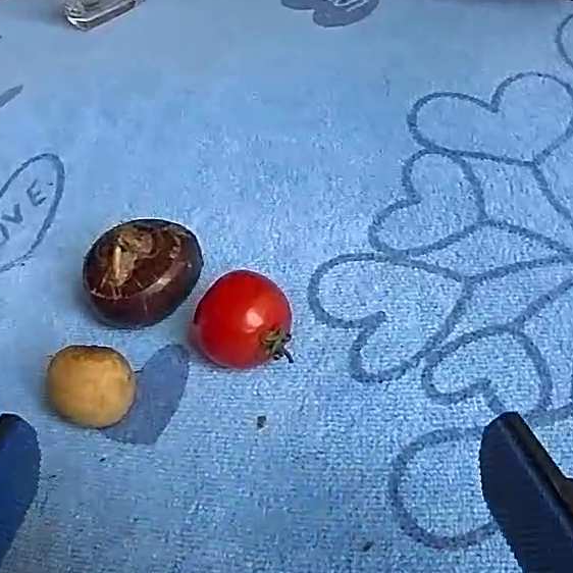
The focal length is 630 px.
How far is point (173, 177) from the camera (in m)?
0.262
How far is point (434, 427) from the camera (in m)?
0.159
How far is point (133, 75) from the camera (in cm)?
33.9
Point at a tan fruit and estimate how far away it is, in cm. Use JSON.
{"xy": [91, 384], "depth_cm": 17.2}
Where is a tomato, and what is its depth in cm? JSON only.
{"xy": [242, 318], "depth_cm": 17.6}
